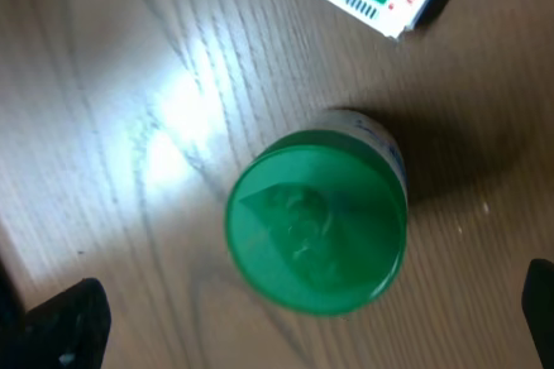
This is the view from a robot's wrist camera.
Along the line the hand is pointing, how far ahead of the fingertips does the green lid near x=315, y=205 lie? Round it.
5 cm

